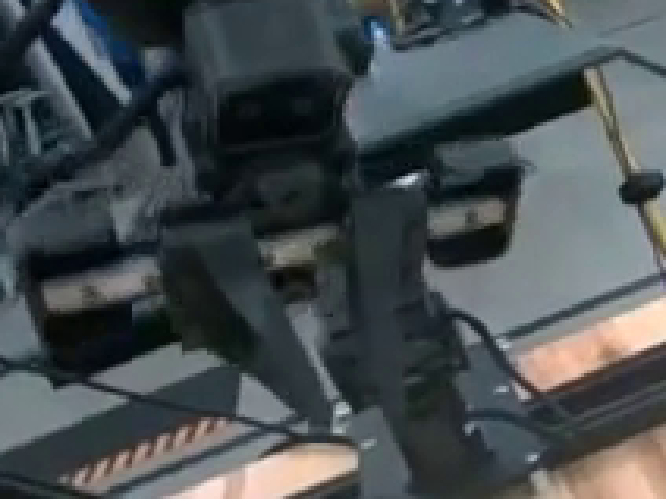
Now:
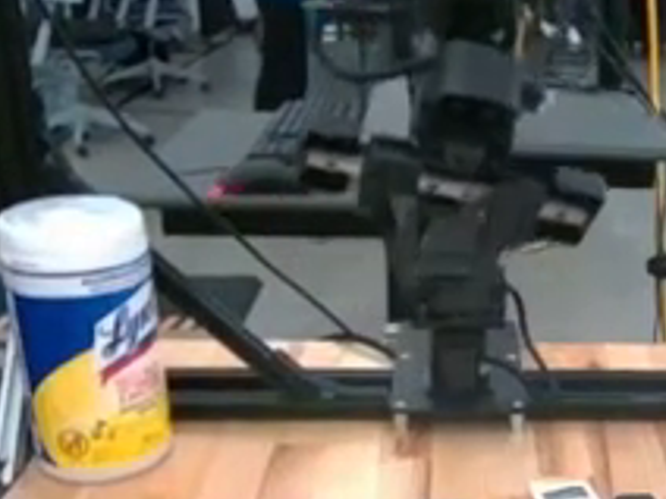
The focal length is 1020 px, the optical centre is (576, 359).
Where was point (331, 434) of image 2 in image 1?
out of view
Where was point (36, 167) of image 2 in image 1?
out of view
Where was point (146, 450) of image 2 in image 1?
out of view
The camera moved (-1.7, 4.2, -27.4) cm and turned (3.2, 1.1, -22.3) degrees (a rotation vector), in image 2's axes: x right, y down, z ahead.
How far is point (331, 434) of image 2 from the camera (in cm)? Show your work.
In image 1: out of view, so can't triangulate
Estimated depth ≈ 91.4 cm
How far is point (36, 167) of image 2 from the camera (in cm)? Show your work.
In image 1: out of view, so can't triangulate
Estimated depth ≈ 81.3 cm
